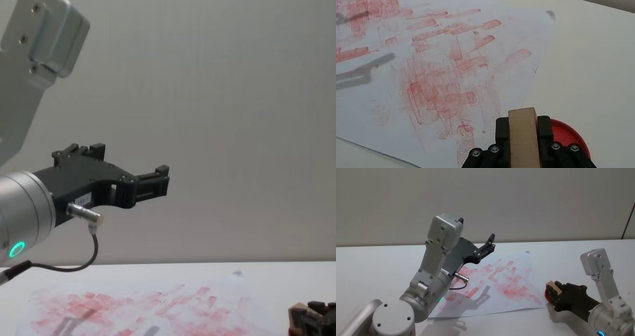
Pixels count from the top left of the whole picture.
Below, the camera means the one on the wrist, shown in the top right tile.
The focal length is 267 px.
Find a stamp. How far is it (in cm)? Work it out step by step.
Pixel: (524, 146)
Edge pixels: (509, 145), (537, 142)
Size in the image = √((537 − 509)² + (145 − 142)²) = 28 px
Actual size ≈ 1.6 cm
Depth = focal length × actual size / size in the image = 267 × 1.6 / 28 = 15.3 cm
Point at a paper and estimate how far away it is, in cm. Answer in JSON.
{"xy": [435, 49], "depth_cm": 27.3}
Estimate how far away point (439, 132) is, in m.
0.216
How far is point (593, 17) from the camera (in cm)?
30.1
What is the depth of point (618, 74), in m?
0.250
